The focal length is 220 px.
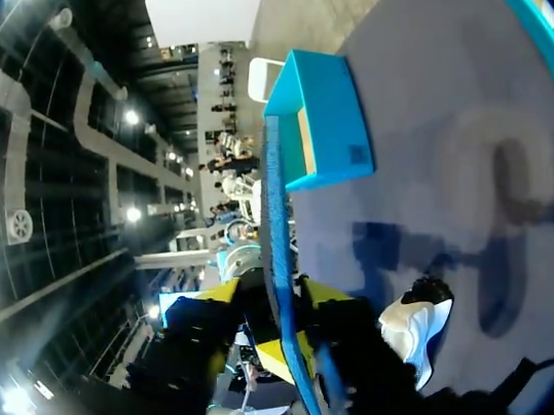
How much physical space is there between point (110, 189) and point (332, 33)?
266.50 inches

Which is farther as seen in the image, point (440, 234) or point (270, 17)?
point (270, 17)

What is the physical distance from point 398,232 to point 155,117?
897.1cm

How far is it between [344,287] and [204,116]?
739.5 cm

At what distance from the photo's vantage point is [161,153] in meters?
7.00

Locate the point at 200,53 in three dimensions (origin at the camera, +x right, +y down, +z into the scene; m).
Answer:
(-2.493, -5.057, 5.497)

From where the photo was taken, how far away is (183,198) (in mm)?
7399

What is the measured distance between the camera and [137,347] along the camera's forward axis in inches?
185.08

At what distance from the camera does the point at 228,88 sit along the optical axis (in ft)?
21.12

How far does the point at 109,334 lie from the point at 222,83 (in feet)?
28.49

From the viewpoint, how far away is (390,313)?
0.850 feet

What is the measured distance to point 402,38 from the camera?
0.801 ft

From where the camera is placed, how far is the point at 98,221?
4545 mm

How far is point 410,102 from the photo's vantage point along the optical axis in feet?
0.94

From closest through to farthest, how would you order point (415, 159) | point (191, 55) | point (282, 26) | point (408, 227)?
point (415, 159)
point (408, 227)
point (282, 26)
point (191, 55)

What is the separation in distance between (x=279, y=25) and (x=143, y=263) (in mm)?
7212

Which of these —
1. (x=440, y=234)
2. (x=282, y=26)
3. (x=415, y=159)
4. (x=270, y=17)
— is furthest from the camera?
(x=270, y=17)

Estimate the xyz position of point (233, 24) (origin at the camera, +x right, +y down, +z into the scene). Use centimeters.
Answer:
(-105.0, -455.4, 386.4)

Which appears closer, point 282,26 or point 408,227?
point 408,227

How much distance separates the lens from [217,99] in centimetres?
651.1

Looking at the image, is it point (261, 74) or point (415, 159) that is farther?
point (261, 74)

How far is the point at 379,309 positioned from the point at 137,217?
25.174ft

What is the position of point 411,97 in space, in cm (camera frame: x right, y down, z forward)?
(23.0, -18.5, 28.0)
